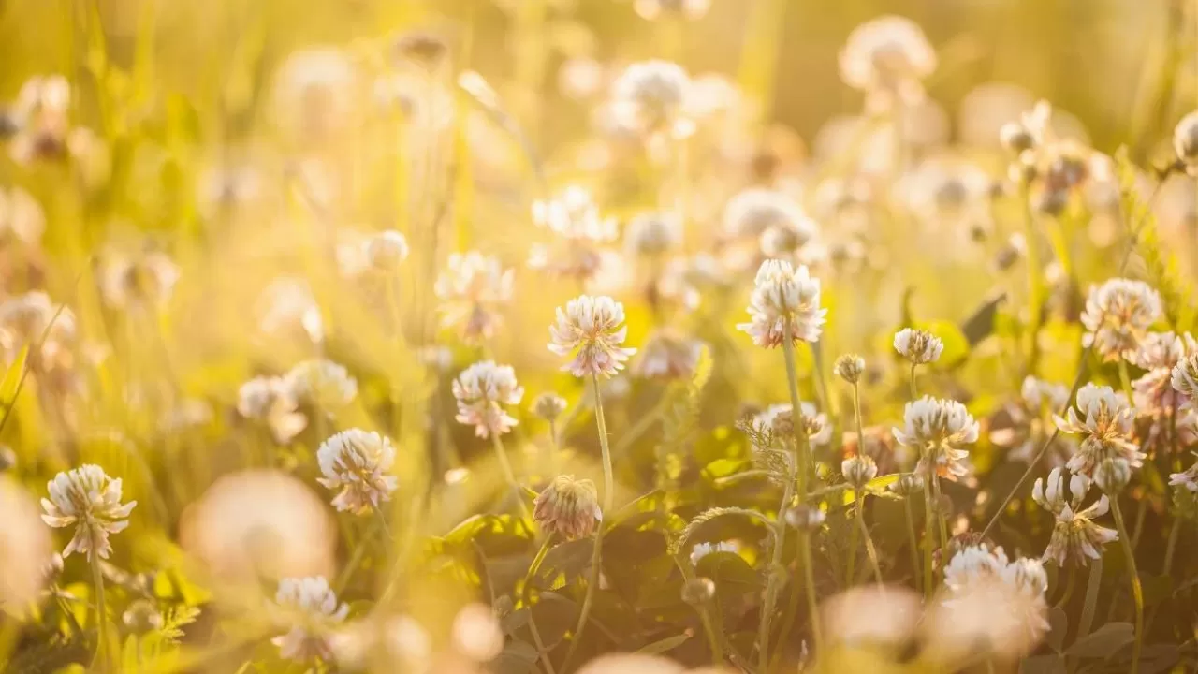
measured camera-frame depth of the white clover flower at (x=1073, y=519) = 357 mm.
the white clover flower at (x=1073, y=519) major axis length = 22 mm.
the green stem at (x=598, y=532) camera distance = 360 mm.
